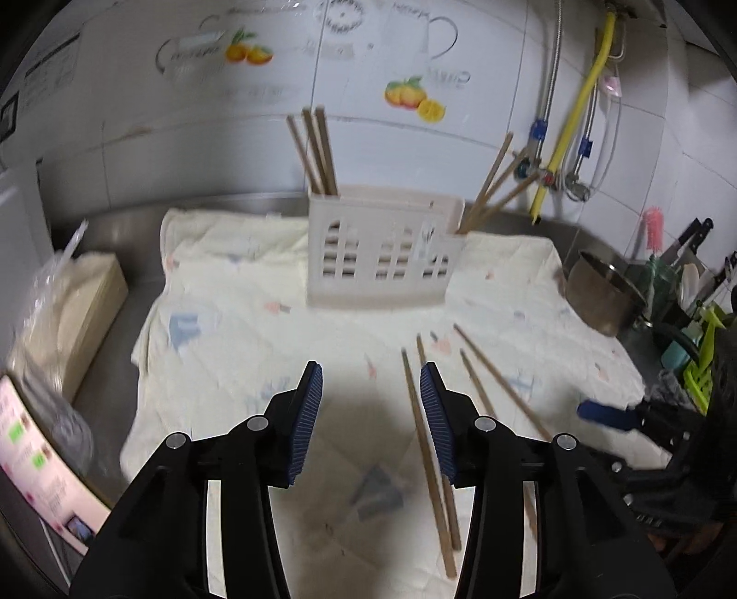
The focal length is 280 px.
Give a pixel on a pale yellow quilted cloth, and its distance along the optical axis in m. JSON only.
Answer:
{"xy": [221, 295], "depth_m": 0.328}

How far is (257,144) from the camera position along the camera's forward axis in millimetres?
324

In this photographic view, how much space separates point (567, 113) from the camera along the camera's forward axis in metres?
0.38

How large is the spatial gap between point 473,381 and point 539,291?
301 mm

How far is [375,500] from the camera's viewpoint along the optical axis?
17.8 centimetres

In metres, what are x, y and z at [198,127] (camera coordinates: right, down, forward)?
(-0.233, -0.231, 0.280)

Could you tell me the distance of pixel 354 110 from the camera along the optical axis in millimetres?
331

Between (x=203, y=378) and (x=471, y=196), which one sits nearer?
(x=203, y=378)

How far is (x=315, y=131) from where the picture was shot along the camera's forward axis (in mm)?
224

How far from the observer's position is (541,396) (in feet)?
0.90

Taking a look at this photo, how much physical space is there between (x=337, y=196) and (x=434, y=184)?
0.23 metres

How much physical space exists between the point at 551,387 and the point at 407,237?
0.26m

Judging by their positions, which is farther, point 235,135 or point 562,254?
point 562,254

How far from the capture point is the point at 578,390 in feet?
0.93

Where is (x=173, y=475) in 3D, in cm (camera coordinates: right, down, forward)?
(-5.0, 4.5, 4.8)

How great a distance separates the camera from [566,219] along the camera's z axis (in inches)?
21.83

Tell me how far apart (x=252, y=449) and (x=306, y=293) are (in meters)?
0.31

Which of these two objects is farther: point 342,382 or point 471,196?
point 471,196
